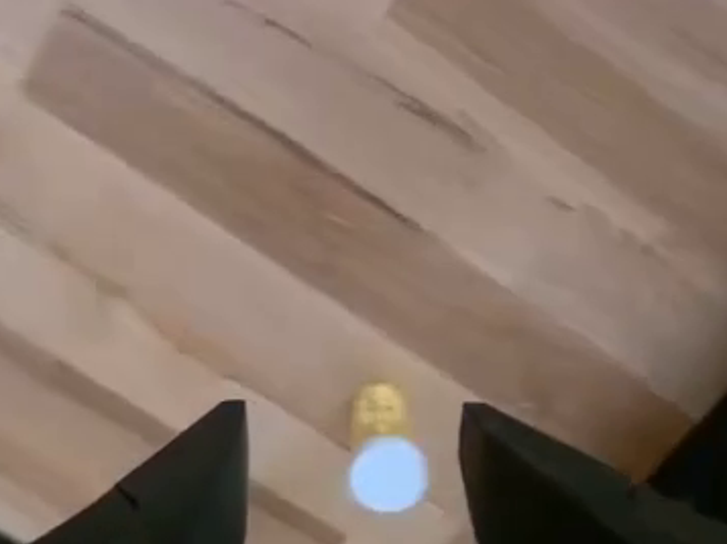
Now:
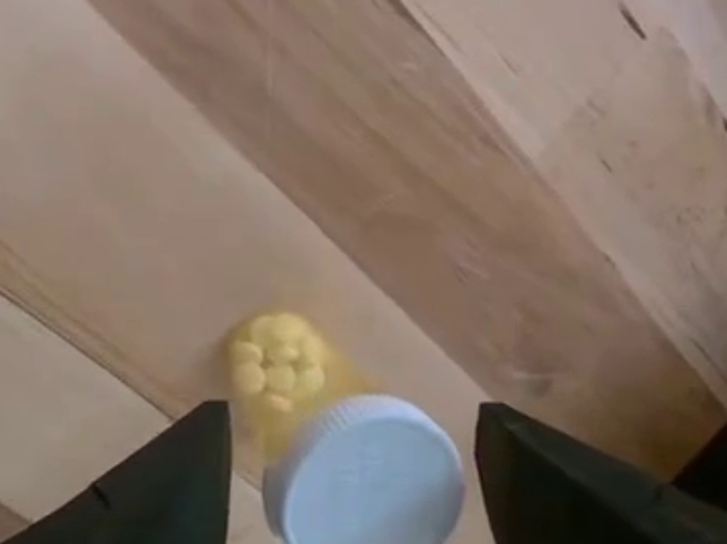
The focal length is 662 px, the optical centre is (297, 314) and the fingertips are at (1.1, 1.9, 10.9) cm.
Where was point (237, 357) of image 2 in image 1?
[356, 407]
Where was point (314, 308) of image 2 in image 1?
[395, 380]
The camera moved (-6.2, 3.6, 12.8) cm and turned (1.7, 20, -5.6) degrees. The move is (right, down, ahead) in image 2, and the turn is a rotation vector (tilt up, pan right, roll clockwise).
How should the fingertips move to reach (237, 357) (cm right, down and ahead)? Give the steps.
Same point in image 1: (356, 407)
Lens distortion: small
Corrected for the turn = (356, 407) rotated by (-1.7, -20, 5.6) degrees = (110, 425)
Shift in x = 110 − 237 = -127 px
Pixels from centre = 110 − 297 = -187 px
Depth = (focal length × move right − pixels from centre × move ahead) / shift = (662 × (-6.2) − (-187) × 12.8) / (-127) = (-4104.4 − (-2393.6)) / (-127) = -1710.8 / (-127) = 13.5 cm
Right of the camera = (x − centre x) × depth / focal length = (237 − 297) × 13.5 / 662 = -1.2 cm
Down from the camera = (y − centre y) × depth / focal length = (357 − 314) × 13.5 / 662 = 0.9 cm
From the fingertips = (right, down, depth) − fingertips = (-1.2, 0.9, 13.5) − (1.1, 1.9, 10.9) = (-2.3, -1.0, 2.6) cm
If I closed now, would that point be between the fingertips? no
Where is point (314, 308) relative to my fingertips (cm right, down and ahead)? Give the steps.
Same point in image 1: (395, 380)
Lens distortion: small
Corrected for the turn = (395, 380) rotated by (-1.7, -20, 5.6) degrees = (154, 399)
Shift in x = 154 − 314 = -160 px
Pixels from centre = 154 − 297 = -143 px
Depth = (focal length × move right − pixels from centre × move ahead) / shift = (662 × (-6.2) − (-143) × 12.8) / (-160) = (-4104.4 − (-1830.4)) / (-160) = -2274 / (-160) = 14.2 cm
Right of the camera = (x − centre x) × depth / focal length = (314 − 297) × 14.2 / 662 = 0.4 cm
Down from the camera = (y − centre y) × depth / focal length = (308 − 314) × 14.2 / 662 = -0.1 cm
From the fingertips = (right, down, depth) − fingertips = (0.4, -0.1, 14.2) − (1.1, 1.9, 10.9) = (-0.7, -2.0, 3.3) cm
If I closed now, would that point be between the fingertips? no
